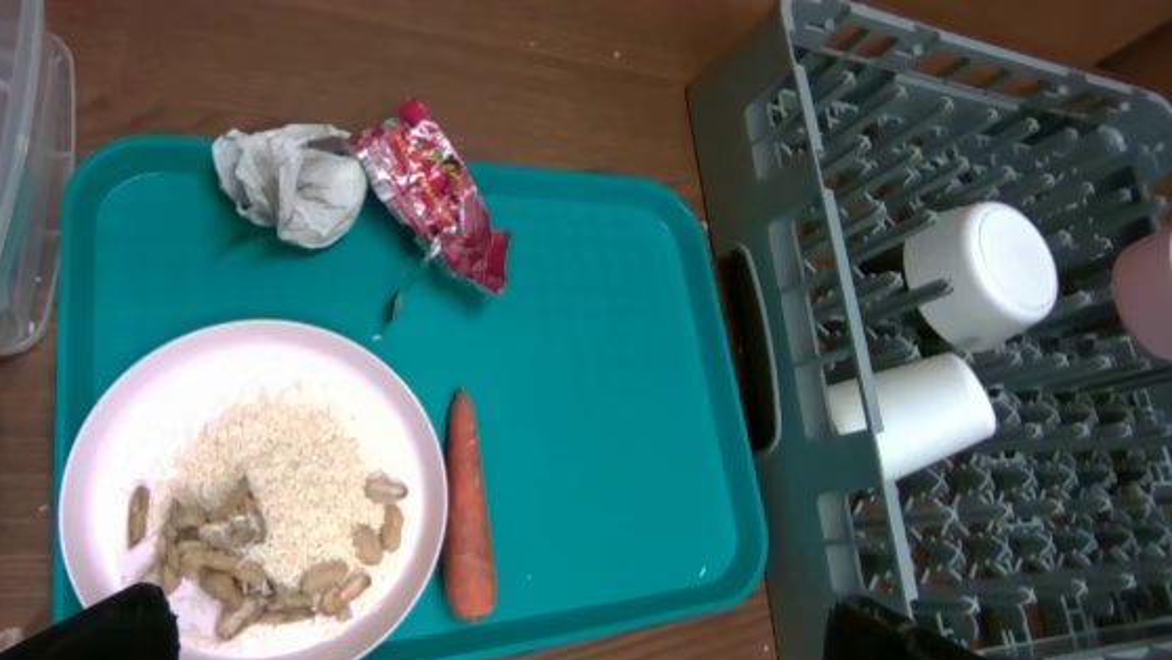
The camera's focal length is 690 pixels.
How broad is the white tissue?
7.6 cm
Hey, which is nearer the camera, the white plate or the teal tray?
the white plate
